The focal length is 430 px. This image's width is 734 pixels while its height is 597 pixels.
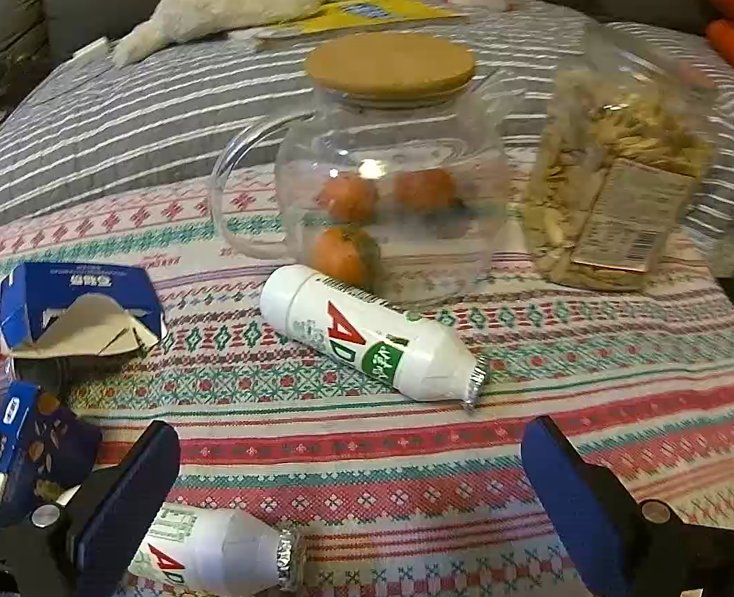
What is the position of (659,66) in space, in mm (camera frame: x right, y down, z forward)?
(152, -120, 156)

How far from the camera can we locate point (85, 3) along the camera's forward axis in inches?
21.41

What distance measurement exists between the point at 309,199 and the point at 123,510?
0.17 m

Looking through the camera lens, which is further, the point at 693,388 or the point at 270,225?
the point at 270,225

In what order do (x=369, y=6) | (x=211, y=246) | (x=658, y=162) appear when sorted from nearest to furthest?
(x=658, y=162) < (x=211, y=246) < (x=369, y=6)

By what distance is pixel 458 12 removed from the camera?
1.560 ft

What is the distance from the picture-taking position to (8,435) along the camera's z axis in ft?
0.44

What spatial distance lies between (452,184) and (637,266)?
0.14 meters

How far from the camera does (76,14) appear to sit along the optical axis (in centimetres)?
55.2

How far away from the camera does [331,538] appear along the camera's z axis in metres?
0.16

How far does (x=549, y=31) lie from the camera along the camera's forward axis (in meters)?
0.45

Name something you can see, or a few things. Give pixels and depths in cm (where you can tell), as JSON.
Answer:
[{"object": "torn blue carton", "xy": [77, 306], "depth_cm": 20.4}, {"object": "foil-capped white bottle", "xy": [222, 555], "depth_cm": 12.6}, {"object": "glass jug", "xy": [394, 182]}]

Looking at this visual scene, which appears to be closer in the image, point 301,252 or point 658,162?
point 658,162

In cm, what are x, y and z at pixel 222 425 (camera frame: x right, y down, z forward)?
(-7.2, 6.3, 19.7)

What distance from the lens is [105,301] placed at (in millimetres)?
220

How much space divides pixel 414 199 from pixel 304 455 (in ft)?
0.44

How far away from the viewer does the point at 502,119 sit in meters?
0.33

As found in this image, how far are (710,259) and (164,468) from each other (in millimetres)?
564
